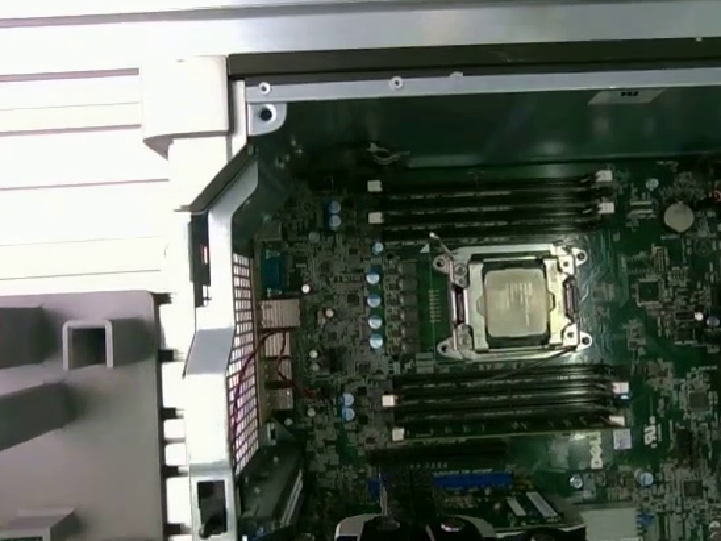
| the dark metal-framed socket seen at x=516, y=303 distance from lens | 0.332 m. |
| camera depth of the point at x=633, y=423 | 0.336 m. |
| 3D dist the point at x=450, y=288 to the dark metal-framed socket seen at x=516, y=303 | 0.043 m. |
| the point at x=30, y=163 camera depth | 0.370 m. |
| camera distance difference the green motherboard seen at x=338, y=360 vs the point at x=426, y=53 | 0.143 m. |
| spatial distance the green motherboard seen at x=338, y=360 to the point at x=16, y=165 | 0.263 m. |
